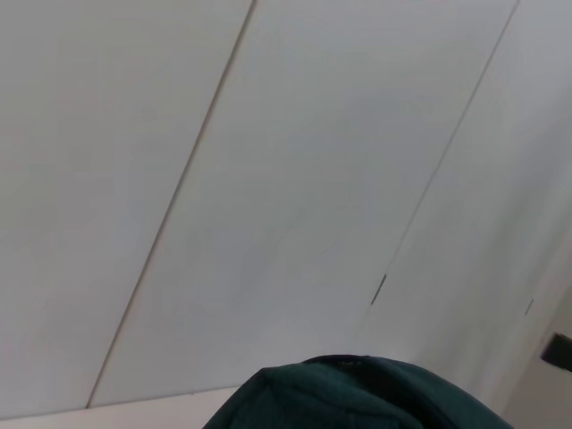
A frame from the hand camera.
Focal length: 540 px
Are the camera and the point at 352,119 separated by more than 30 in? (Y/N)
N
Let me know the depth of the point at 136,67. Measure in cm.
It's roughly 33.1 cm from the lens.
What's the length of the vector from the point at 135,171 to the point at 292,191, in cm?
My estimate is 16.6 cm.
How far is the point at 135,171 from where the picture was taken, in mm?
361 mm.
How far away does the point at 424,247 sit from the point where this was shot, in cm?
73.2 cm from the camera.
